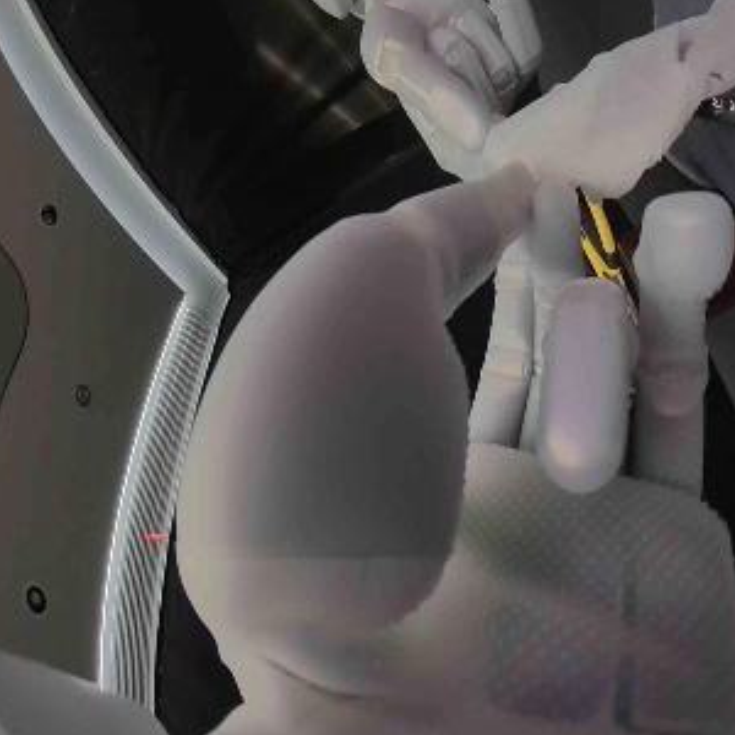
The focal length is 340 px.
Q1. what depth is point [155, 378] at
A1. Estimated at 1206 mm.

Q2. Tell me the distance between the camera and point [554, 64].
A2. 397 mm.

Q3. How far into the scene is point [180, 15], counting from the camera?
A3. 715 mm.

Q4. For this image, determine the depth of point [317, 170].
A4. Depth: 1110 mm.

Q5. Depth estimate for point [167, 189], please.
A5. Maybe 1215 mm.

Q6. Range to point [385, 153]?
A6. About 1043 mm from the camera.

